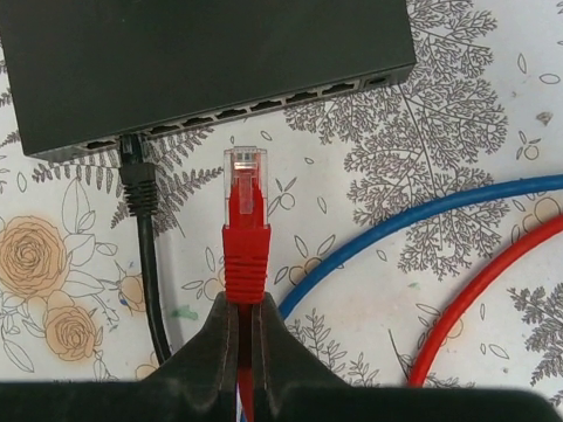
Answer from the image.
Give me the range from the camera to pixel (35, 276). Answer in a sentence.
Looking through the camera, pixel (35, 276) is about 8.2 inches away.
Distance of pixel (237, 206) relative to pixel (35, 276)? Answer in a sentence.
The direct distance between pixel (35, 276) and pixel (237, 206) works out to 5.4 inches.
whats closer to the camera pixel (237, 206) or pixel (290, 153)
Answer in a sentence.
Comparing pixel (237, 206) and pixel (290, 153), the smaller distance from the camera belongs to pixel (237, 206).
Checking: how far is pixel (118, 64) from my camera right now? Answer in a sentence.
The depth of pixel (118, 64) is 7.1 inches.
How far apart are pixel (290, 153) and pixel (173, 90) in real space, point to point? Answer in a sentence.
The 3D distance between pixel (290, 153) and pixel (173, 90) comes to 2.2 inches.
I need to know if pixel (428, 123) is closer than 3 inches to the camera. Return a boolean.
False
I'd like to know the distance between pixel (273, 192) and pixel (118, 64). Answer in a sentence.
Between pixel (273, 192) and pixel (118, 64), the distance is 3.2 inches.
